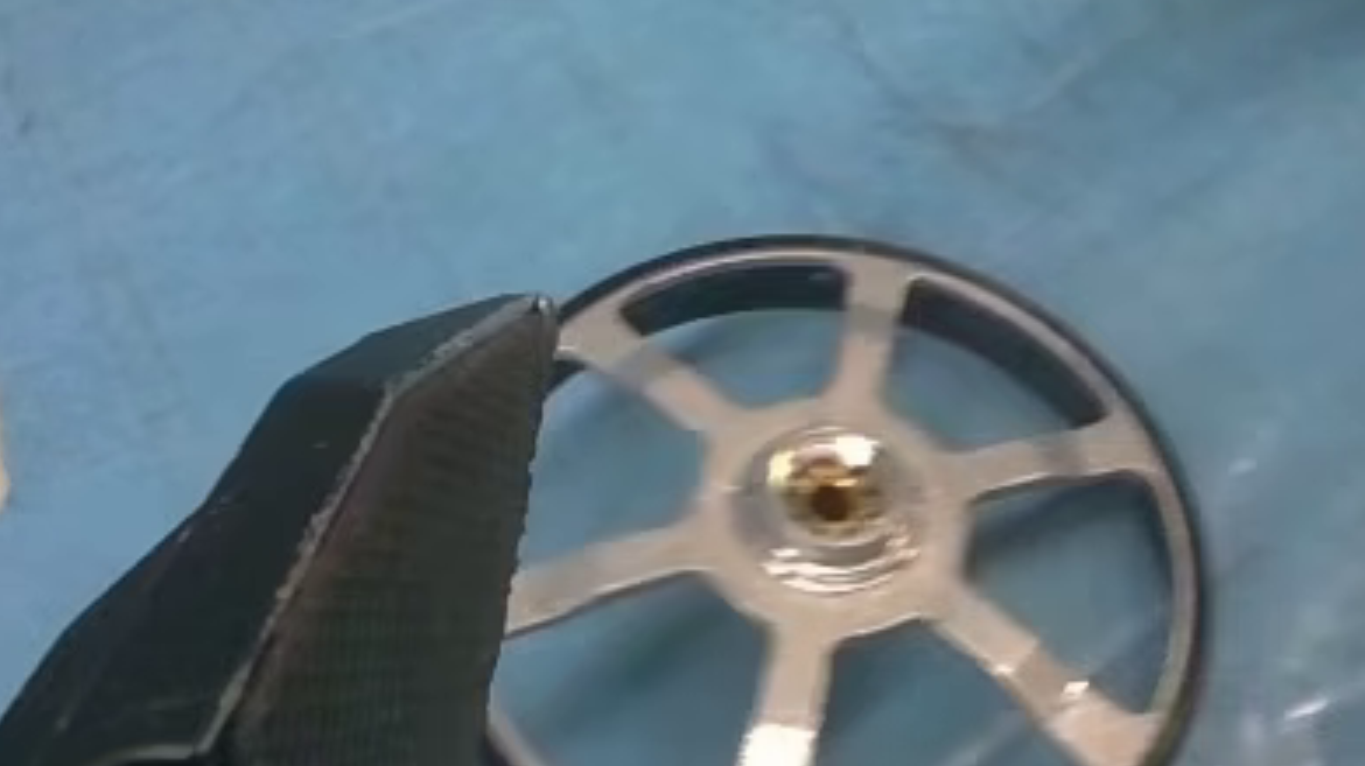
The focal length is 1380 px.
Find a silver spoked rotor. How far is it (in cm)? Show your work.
Location: (831, 519)
Edge pixels: (594, 546), (1199, 661)
Apparent size = √((1199 - 594)² + (661 - 546)²) = 616 px
Real size ≈ 6.8 cm
Depth = focal length × real size / apparent size = 1380 × 6.8 / 616 = 15.2 cm
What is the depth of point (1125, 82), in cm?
20.7
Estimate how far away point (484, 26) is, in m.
0.229
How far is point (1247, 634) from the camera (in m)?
0.161
